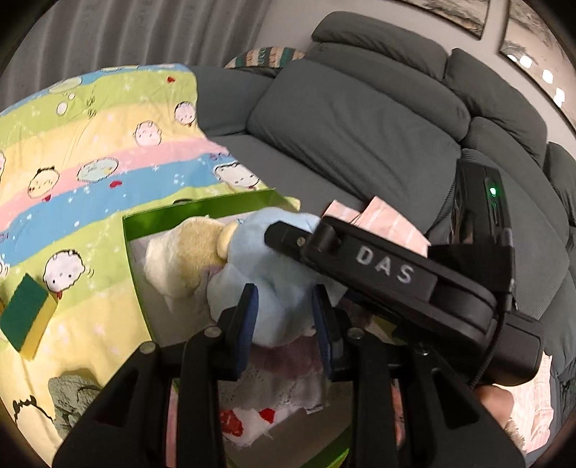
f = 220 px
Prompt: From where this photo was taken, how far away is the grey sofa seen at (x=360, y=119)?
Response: 55.5 cm

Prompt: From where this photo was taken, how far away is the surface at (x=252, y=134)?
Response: 70.6 cm

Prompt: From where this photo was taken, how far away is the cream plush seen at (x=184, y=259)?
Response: 15.7 cm

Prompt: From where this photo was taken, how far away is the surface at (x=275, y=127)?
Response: 63.2 cm

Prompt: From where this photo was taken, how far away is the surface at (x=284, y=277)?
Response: 12.6 cm

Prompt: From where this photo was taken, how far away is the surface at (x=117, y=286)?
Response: 19.0 cm

